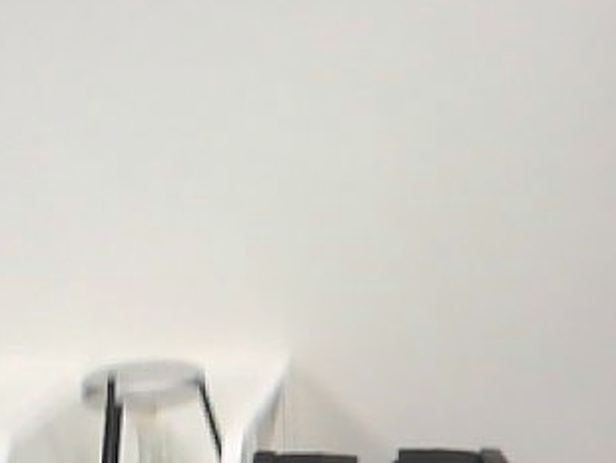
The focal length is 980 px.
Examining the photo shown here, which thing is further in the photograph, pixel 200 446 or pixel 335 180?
pixel 335 180

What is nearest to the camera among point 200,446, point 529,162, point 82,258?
point 200,446

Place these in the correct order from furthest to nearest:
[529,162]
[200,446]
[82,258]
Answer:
[82,258], [529,162], [200,446]

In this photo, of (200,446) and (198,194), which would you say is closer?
(200,446)

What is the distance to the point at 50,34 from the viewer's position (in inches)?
30.32

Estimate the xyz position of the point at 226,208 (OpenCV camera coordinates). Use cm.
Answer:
(-6.3, -1.8, 76.8)

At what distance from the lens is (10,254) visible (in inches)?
31.31

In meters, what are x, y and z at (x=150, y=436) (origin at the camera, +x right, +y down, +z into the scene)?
(-0.104, 0.135, 0.656)

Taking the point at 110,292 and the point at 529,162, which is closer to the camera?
the point at 529,162

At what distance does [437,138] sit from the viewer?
0.740 meters

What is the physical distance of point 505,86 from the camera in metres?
0.729

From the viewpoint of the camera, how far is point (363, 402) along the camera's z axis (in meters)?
0.771

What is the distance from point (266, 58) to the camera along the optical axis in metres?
0.751

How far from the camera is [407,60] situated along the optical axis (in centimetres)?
73.7

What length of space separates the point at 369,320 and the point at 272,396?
11.3cm

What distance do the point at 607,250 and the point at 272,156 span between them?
26.4cm

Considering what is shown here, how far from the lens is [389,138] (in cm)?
74.5

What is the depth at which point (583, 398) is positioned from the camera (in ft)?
2.447

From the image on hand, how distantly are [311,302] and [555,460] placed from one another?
226 millimetres

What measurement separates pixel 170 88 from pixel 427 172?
206 mm

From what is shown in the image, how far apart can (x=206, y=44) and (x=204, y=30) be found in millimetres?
10

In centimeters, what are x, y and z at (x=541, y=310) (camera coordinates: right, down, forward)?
(17.9, 6.0, 74.3)

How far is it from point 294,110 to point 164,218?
0.433 ft
